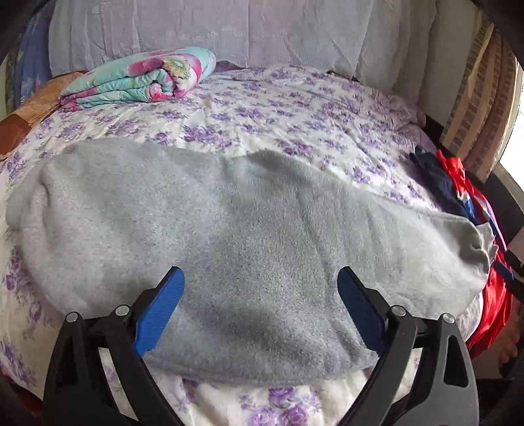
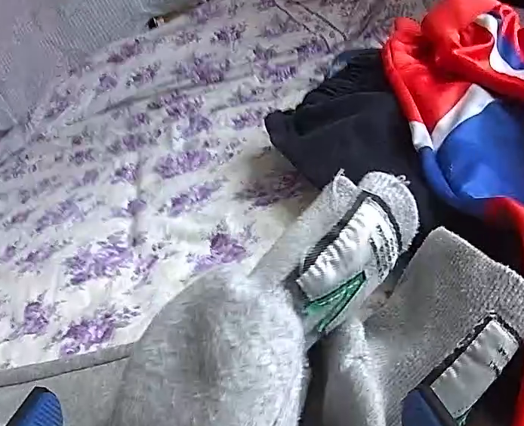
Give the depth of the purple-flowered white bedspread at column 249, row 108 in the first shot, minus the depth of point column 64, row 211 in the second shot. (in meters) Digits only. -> -0.067
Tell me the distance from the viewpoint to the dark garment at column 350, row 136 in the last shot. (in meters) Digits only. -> 0.319
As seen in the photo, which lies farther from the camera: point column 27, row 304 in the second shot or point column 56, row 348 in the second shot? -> point column 27, row 304 in the second shot
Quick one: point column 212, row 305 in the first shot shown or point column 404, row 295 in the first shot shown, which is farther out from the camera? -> point column 404, row 295 in the first shot shown
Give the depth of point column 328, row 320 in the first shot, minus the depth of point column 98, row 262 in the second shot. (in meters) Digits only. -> -0.240
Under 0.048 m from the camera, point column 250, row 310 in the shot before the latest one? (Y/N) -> N
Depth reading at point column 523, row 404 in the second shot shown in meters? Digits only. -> 0.107
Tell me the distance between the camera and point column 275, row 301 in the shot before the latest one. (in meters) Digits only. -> 0.129
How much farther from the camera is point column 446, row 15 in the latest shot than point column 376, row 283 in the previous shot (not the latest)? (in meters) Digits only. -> 0.229
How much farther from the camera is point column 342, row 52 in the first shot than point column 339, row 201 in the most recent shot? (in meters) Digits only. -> 0.411
